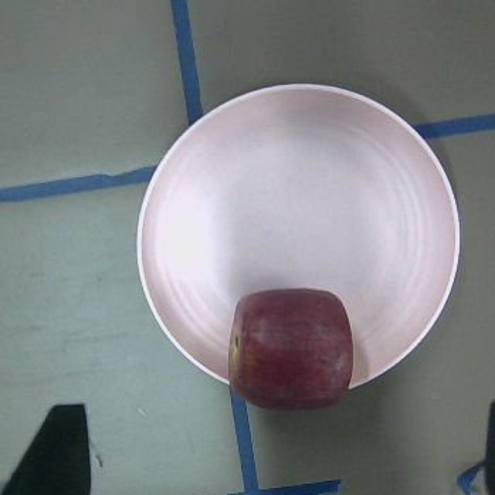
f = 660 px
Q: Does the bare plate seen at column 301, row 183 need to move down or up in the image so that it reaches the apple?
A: down
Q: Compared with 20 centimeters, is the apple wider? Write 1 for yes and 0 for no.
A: 0
